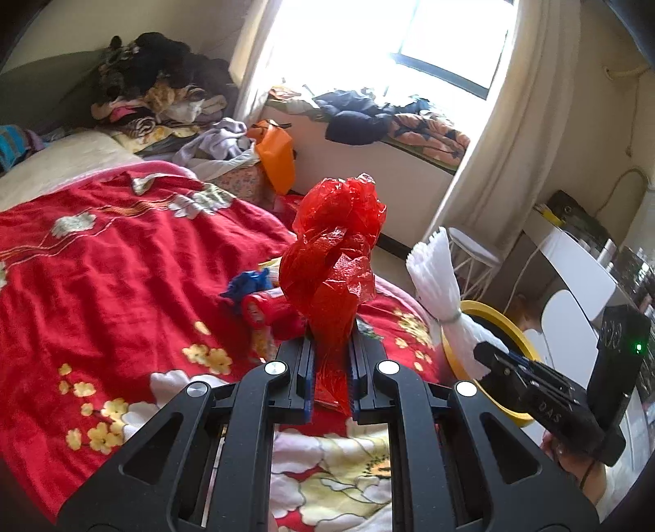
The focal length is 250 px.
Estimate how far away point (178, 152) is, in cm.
112.9
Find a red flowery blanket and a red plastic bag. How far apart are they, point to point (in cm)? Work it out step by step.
Red flowery blanket: pixel (114, 274), depth ≈ 23.2 cm
Red plastic bag: pixel (326, 276), depth ≈ 10.2 cm
Difference across the image ≈ 26.5 cm
Depth difference = 23.2 - 10.2 = 13.0 cm
Distance = √(difference across the image² + depth difference²) = √(26.5² + 13.0²) = 29.5 cm
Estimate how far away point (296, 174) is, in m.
1.648
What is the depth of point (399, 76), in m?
1.645
